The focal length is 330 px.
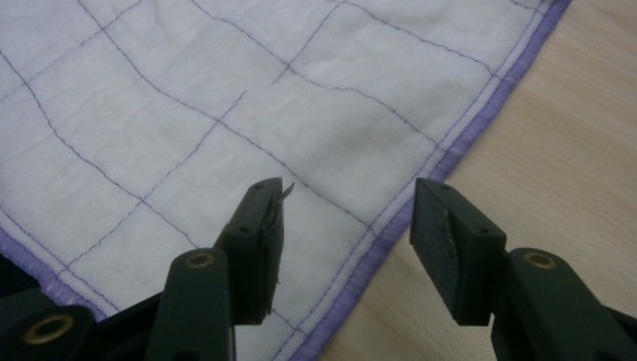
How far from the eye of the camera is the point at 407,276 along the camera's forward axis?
0.12 metres

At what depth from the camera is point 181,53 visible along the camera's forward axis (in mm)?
163

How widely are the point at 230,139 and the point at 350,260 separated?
7.4 cm

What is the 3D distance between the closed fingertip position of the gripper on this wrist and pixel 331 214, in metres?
0.02

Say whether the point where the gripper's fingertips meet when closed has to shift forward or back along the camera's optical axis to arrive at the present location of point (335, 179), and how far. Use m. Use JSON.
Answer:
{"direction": "forward", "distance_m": 0.024}

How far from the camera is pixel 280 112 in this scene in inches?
5.85

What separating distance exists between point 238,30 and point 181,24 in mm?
31

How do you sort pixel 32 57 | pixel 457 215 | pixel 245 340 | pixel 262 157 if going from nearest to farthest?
1. pixel 457 215
2. pixel 245 340
3. pixel 262 157
4. pixel 32 57

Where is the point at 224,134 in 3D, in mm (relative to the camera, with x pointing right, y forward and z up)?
(-42, 147, 20)

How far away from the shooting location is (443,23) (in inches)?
6.26

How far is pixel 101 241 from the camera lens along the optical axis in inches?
5.29

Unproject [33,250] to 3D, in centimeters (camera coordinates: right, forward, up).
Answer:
(-11.8, 13.5, -2.9)

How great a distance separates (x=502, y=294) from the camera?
6.7 cm

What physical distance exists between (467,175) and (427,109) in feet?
0.11

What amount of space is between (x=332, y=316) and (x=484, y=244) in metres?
0.07

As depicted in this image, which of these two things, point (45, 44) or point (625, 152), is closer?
point (625, 152)

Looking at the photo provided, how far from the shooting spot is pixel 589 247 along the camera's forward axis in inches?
4.80

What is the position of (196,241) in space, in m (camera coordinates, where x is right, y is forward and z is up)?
(-0.049, 0.132, -0.025)

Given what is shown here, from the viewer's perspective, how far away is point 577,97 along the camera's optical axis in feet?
0.46

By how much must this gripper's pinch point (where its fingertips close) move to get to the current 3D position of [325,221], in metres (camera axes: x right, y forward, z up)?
(-0.006, 0.019, -0.010)

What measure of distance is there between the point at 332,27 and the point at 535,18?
0.321ft

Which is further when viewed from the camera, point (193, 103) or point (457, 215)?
point (193, 103)

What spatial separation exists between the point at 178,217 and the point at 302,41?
0.10 meters

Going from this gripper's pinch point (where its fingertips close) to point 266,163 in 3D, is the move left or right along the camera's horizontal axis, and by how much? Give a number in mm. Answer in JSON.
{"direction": "left", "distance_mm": 31}

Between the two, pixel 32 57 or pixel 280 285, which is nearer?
pixel 280 285

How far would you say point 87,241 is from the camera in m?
0.14

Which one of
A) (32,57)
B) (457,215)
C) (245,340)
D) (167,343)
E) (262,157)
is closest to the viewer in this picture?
(167,343)
